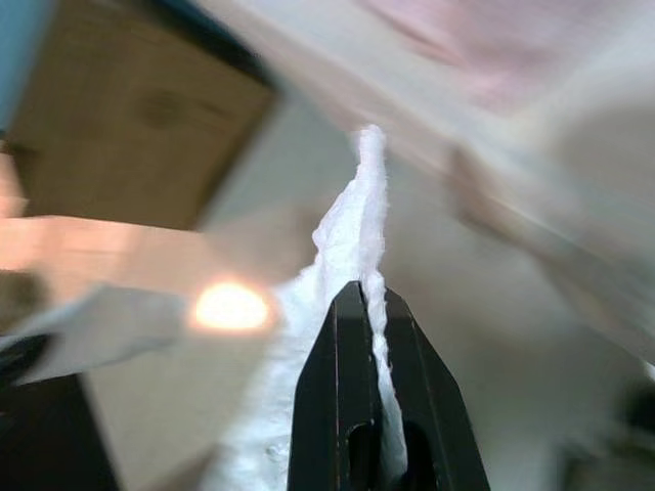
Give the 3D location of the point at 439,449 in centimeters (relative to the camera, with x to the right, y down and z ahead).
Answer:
(1.7, 3.2, 6.1)

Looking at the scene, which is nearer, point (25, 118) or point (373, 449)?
point (373, 449)

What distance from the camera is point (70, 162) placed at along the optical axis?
77.6cm

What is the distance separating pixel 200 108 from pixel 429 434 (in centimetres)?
84.6

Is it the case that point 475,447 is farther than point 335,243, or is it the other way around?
point 335,243

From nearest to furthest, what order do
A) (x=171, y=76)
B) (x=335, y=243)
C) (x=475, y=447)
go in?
1. (x=475, y=447)
2. (x=335, y=243)
3. (x=171, y=76)

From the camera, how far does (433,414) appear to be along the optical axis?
6.5cm

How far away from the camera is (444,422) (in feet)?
0.212

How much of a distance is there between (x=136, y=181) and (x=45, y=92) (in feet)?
0.836

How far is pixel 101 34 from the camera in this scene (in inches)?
32.27

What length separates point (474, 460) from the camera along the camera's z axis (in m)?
0.061

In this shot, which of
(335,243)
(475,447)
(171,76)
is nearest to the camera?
(475,447)

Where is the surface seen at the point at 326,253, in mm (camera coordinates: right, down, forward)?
(0, 4, 115)

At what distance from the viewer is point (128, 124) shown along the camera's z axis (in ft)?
2.564

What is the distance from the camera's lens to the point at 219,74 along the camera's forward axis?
79.3 centimetres

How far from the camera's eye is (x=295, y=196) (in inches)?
35.73

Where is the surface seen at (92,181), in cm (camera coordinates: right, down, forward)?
(-46.2, -11.2, 80.6)

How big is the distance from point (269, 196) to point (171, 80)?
0.315 m

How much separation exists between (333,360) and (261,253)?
88.5 cm

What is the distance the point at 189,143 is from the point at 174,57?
163 millimetres

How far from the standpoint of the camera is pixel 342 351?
75mm

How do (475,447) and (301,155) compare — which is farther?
(301,155)
